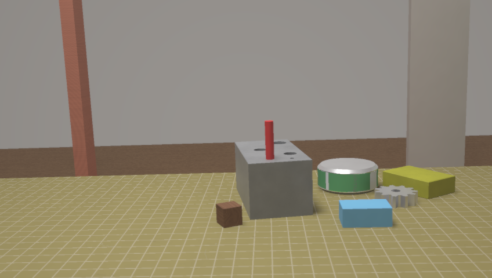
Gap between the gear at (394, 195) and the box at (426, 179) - 1.4 cm
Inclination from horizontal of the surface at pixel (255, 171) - 90 degrees
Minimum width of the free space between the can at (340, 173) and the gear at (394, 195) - 2.2 cm
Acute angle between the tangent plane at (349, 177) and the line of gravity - 0 degrees
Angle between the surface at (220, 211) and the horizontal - 89 degrees
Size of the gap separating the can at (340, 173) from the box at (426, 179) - 0.7 cm
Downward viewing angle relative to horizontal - 10 degrees
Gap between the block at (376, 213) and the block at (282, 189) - 3.3 cm
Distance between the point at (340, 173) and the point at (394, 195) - 8.4 cm
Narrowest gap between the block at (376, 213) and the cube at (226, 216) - 11.4 cm
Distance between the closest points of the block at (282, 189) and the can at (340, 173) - 3.7 cm
